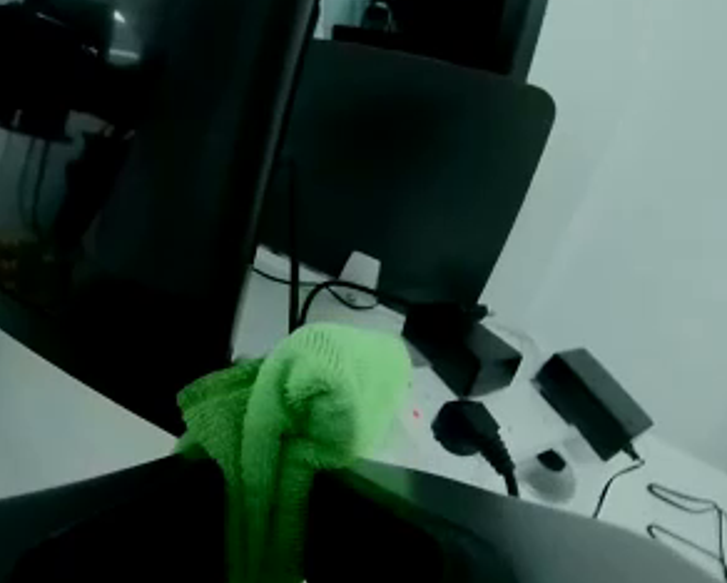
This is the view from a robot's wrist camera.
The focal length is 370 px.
Q1. Is the point at 519,150 nearer to the camera than the bright green cloth at 280,447, or the other way round?
A1. The bright green cloth at 280,447.

Q2. Is it the case that the point at 329,225 is closer to the camera than the point at 449,372?
A2. No.

Q3. Can you see whether the point at 456,384 or the point at 422,267 is farther from the camera?
A3. The point at 422,267.

Q4. What's the distance from my viewpoint to the point at 444,360?
A4. 27.8 centimetres.

Q5. What's the depth to the point at 451,78?
A5. 29.5 centimetres.

